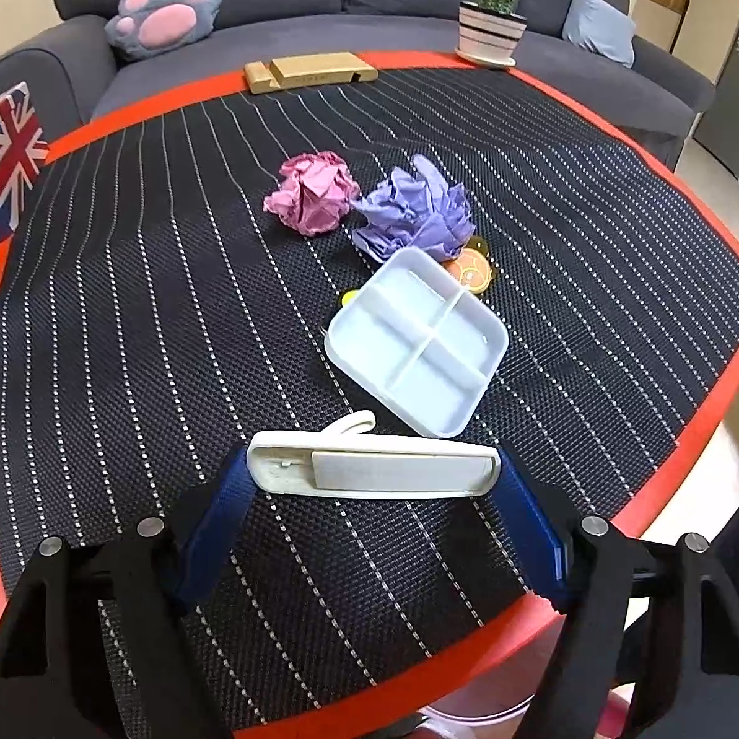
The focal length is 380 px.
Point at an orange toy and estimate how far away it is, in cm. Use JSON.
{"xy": [471, 269], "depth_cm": 16.3}
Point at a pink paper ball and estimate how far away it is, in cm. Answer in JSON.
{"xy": [313, 191], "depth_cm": 15.4}
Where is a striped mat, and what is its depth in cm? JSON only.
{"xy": [121, 306], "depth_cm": 15.3}
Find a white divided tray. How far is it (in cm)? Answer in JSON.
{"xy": [419, 340], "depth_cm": 13.6}
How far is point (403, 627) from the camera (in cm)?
9.8
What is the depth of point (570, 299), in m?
0.175
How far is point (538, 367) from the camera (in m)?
0.152
